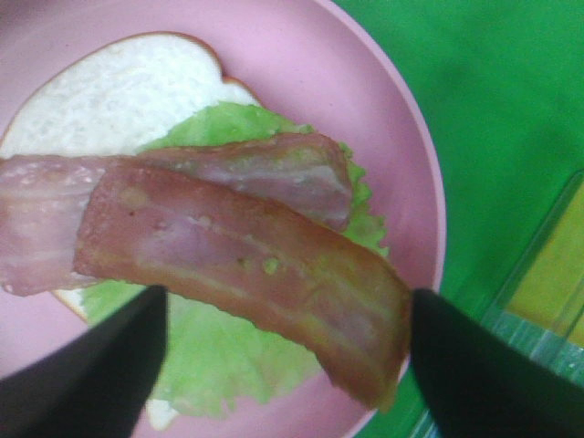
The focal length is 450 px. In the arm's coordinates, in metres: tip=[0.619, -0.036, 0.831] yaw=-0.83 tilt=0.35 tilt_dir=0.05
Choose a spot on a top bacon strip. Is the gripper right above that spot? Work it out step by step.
Top bacon strip: pixel (247, 265)
Where the gripper would land: (292, 320)
Offset right in the image ≈ -0.011 m
Offset up in the image ≈ 0.014 m
Image right, in the arm's axes = (cos(yaw), sin(yaw)) = (cos(-0.83), sin(-0.83)) = (0.675, -0.738)
Image up, in the arm's axes = (-sin(yaw), cos(yaw)) = (0.738, 0.675)
Move = offset right × image right + offset up × image up = -0.011 × (0.675, -0.738) + 0.014 × (0.738, 0.675) = (0.003, 0.018) m
Target = tip + move = (0.619, -0.036) + (0.003, 0.018) = (0.622, -0.018) m
Distance to move = √(0.003² + 0.018²) = 0.018 m
Lined up (within 0.02 m)? 0.018 < 0.02, so yes
